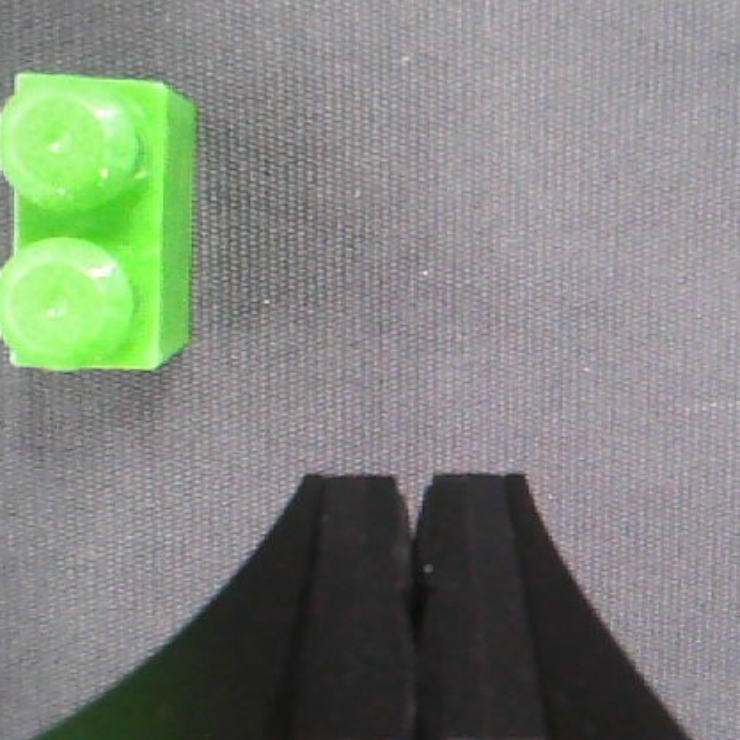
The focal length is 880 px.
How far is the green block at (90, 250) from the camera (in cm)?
18.1
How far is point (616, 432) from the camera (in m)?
0.235
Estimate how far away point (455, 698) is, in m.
0.071
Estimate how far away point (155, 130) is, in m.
0.191
